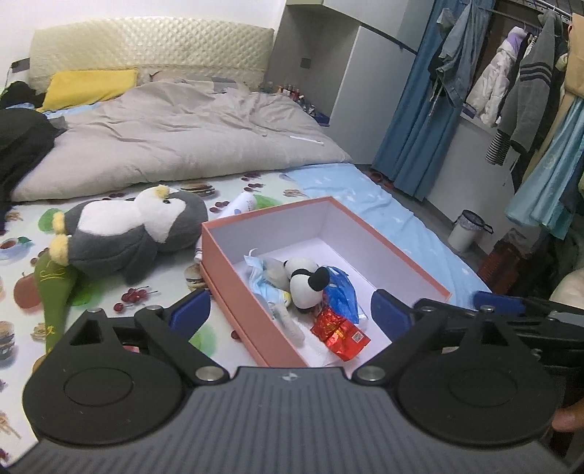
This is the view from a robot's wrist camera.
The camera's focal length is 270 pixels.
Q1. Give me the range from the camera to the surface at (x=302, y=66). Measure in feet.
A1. 6.7 feet.

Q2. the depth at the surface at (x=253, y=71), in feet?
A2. 6.0 feet.

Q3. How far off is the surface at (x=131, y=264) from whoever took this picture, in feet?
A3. 1.4 feet.

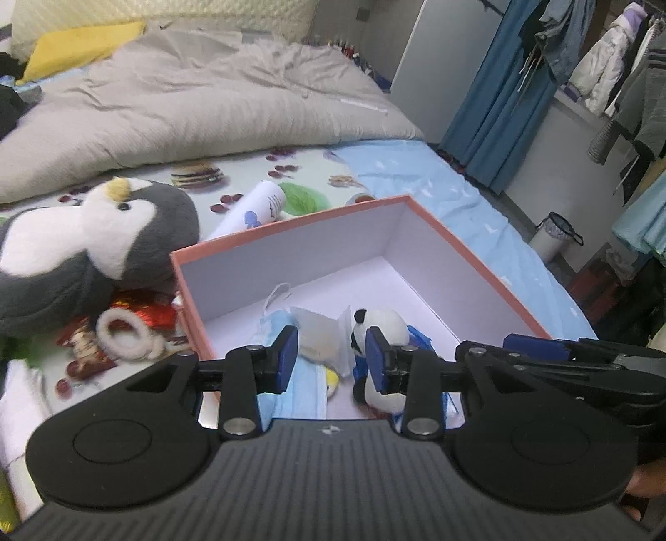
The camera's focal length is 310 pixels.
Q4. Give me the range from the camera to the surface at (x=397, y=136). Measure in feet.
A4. 2.8 feet.

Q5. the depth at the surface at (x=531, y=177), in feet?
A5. 6.2 feet.

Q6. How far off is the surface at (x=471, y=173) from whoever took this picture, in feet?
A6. 7.0 feet.

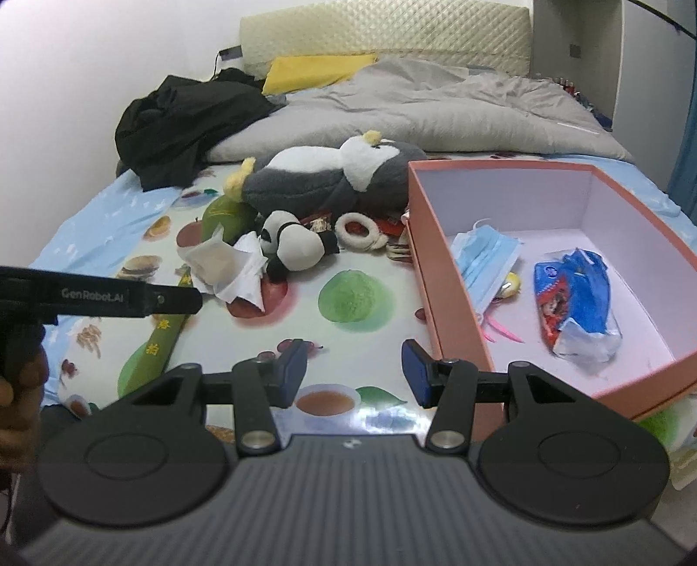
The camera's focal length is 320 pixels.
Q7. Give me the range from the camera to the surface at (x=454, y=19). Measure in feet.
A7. 4.7 feet.

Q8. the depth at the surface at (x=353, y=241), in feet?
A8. 1.5 feet.

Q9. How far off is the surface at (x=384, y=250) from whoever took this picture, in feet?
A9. 1.5 feet.

